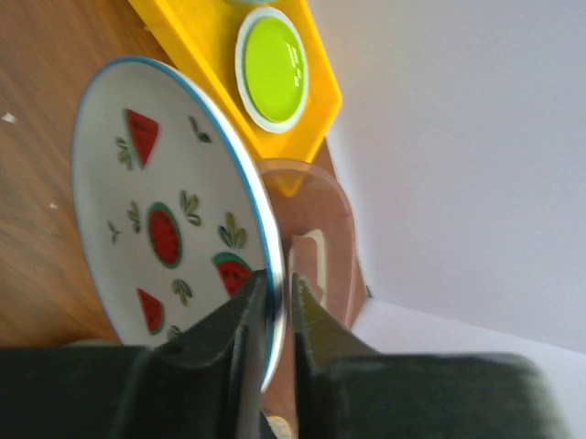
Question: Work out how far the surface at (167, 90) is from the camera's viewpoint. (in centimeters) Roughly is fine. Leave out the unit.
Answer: 18

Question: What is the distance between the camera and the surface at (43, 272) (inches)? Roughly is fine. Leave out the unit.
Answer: 14

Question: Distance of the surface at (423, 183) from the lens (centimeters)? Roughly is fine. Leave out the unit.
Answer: 78

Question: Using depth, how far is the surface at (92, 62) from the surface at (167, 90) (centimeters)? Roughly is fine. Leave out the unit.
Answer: 27

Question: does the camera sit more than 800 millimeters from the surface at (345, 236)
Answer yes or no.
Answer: No

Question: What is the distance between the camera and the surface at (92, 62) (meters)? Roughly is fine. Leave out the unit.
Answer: 0.37

